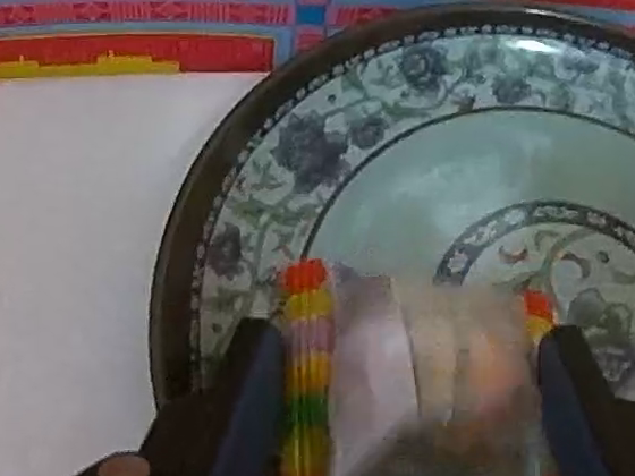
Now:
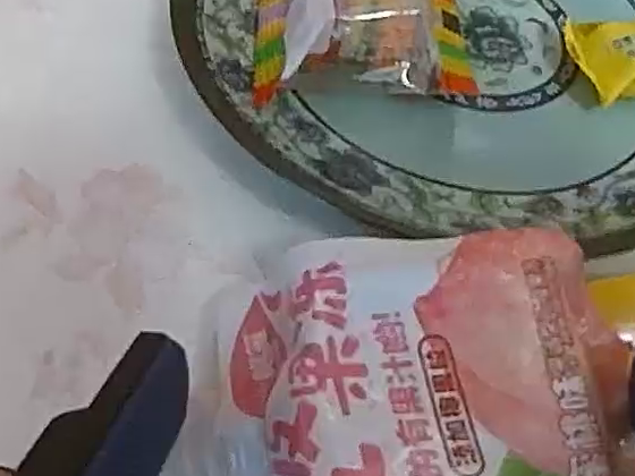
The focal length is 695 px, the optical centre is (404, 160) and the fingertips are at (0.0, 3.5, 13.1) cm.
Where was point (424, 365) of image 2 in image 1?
out of view
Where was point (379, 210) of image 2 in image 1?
out of view
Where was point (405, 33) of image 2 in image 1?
[505, 416]
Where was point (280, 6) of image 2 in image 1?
[318, 328]
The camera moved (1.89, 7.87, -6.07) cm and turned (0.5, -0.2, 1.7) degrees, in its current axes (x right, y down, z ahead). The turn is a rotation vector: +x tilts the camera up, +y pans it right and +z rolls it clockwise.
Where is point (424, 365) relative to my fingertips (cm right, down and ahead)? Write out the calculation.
In image 1: out of view, so can't triangulate
Depth by eye ~ 11.2 cm
Right of the camera = (x - centre x) * depth / focal length = (424 - 404) * 11.2 / 695 = 0.3 cm
Down from the camera = (y - centre y) * depth / focal length = (365 - 160) * 11.2 / 695 = 3.3 cm
From the fingertips = (right, down, depth) - fingertips = (0.3, 3.3, 11.2) - (0.0, 3.5, 13.1) = (0.3, -0.2, -1.9) cm
Between the fingers? yes
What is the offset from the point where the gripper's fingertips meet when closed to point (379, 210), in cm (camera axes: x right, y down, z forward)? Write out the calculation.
In image 1: out of view, so can't triangulate
Depth by eye ~ 15.2 cm
Right of the camera = (x - centre x) * depth / focal length = (379 - 404) * 15.2 / 695 = -0.5 cm
Down from the camera = (y - centre y) * depth / focal length = (210 - 160) * 15.2 / 695 = 1.1 cm
From the fingertips = (right, down, depth) - fingertips = (-0.5, 1.1, 15.2) - (0.0, 3.5, 13.1) = (-0.5, -2.4, 2.1) cm
Between the fingers? no
